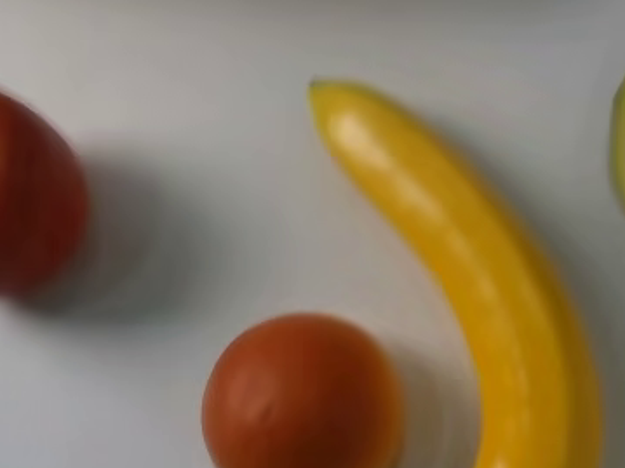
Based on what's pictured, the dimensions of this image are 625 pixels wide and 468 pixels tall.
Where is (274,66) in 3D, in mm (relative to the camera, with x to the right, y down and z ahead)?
(-15, -65, 413)

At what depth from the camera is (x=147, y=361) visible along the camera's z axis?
39.5cm

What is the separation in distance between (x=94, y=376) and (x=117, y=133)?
0.097m

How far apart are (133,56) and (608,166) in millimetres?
192

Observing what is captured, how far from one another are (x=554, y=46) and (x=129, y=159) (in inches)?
6.61

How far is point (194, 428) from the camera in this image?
38.3 centimetres

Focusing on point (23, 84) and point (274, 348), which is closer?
point (274, 348)

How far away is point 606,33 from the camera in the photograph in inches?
15.02

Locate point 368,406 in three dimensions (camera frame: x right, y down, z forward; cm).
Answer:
(1.7, 5.3, 32.3)

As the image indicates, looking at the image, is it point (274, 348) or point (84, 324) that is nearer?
point (274, 348)

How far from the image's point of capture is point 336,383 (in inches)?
12.67

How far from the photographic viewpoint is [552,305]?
32.6 cm

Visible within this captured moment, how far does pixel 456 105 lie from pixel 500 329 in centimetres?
9.9

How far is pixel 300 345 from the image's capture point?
0.331 meters

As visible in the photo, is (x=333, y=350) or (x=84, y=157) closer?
(x=333, y=350)

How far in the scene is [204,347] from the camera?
390 mm

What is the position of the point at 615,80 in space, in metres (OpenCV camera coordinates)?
(0.107, -0.054, 0.376)

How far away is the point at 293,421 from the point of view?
1.041ft

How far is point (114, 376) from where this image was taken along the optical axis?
39.8 cm

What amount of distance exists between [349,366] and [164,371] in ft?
0.307
